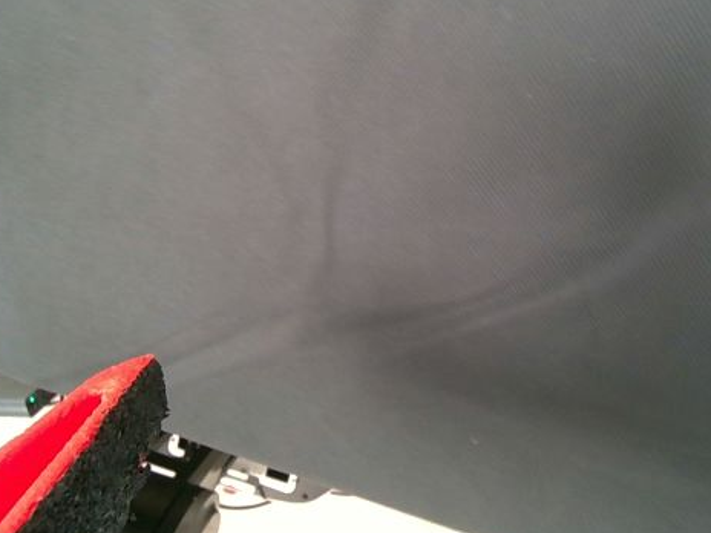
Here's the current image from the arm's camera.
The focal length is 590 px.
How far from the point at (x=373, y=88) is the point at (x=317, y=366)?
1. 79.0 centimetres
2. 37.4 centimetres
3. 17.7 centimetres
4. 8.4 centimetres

4

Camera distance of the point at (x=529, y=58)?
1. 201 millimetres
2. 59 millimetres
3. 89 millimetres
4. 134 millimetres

4

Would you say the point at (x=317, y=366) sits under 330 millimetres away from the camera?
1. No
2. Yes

2

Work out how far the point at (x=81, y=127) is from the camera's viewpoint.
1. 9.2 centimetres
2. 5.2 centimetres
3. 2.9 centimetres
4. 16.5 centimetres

4

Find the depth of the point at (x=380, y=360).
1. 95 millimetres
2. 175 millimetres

2

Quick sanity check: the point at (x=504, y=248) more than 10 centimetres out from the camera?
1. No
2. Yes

2

